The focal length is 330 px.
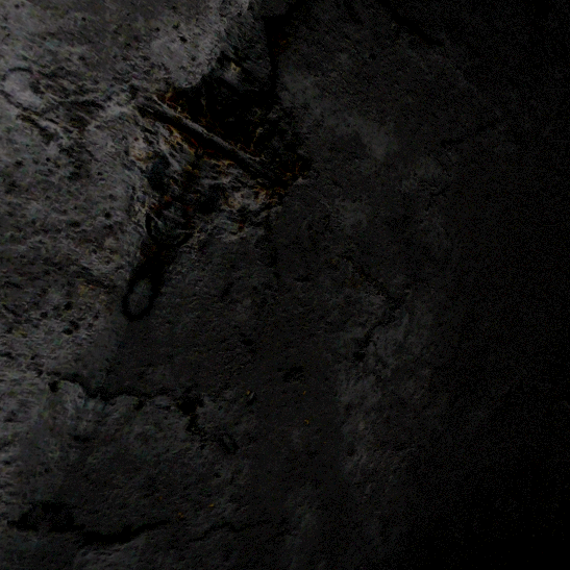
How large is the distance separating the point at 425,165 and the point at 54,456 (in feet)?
8.09

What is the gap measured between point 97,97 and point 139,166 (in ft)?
0.97

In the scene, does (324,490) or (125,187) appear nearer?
(125,187)

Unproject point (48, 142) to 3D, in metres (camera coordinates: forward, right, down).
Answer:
(1.24, -0.91, -0.55)

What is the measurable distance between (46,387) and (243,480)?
1000mm

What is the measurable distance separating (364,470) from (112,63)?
2.41m

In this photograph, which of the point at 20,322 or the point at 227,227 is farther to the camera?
the point at 227,227

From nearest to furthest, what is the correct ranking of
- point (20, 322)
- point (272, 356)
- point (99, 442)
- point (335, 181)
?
point (20, 322)
point (99, 442)
point (272, 356)
point (335, 181)

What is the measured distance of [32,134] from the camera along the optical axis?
3.99ft

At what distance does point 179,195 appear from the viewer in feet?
4.82

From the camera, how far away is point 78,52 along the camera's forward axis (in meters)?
1.28

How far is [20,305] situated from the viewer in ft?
3.96

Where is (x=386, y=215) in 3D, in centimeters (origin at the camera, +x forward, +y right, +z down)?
(202, 60, -42)

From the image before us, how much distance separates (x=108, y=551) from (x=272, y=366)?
3.40 feet

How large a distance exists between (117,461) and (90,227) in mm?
982

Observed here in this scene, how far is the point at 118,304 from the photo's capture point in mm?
1363

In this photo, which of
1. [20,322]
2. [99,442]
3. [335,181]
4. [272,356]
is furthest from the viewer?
[335,181]

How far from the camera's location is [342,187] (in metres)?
1.87

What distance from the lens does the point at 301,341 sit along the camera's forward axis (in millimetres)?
1774

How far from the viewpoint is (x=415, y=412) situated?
7.12 feet

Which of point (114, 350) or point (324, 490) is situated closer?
point (114, 350)

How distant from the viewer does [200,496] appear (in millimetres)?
1542

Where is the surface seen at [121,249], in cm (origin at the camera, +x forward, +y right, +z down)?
(136, -69, -15)
